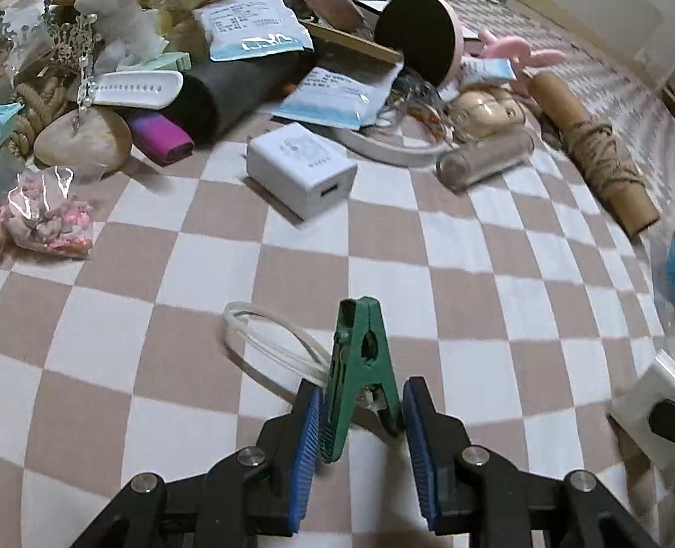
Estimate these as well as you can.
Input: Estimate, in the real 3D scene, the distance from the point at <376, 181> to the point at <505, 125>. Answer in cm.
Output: 12.3
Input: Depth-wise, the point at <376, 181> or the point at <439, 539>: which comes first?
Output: point at <439, 539>
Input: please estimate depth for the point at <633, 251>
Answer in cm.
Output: 24.1
